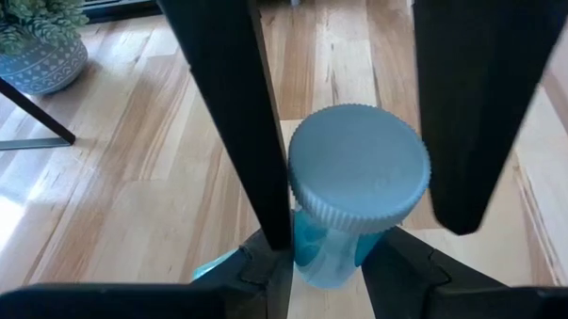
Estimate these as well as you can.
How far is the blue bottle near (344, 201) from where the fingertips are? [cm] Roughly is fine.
The gap is 5 cm.

